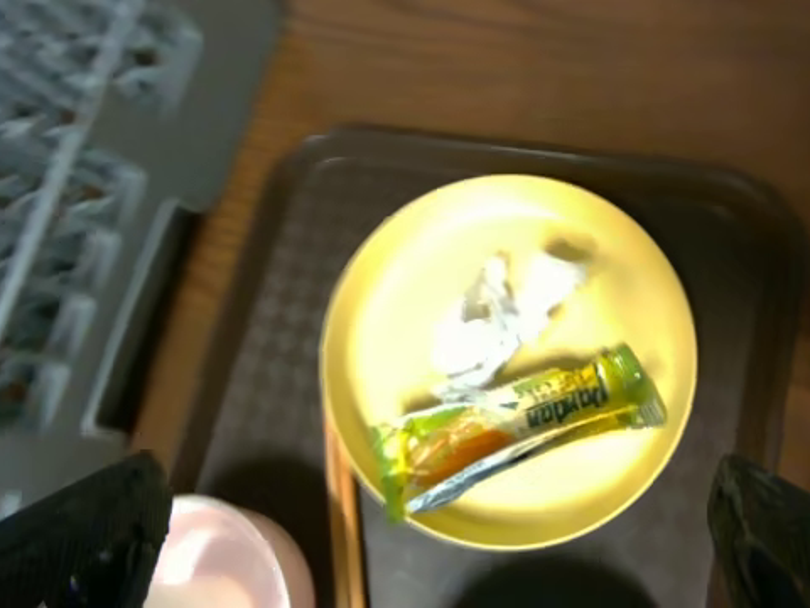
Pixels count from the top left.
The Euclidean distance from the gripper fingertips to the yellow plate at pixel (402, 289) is 21 centimetres.
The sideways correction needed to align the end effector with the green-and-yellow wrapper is 4 centimetres to the right.
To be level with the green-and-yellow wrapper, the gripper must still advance 14 centimetres.
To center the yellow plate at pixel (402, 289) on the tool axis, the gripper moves 2 centimetres to the left and 5 centimetres down.
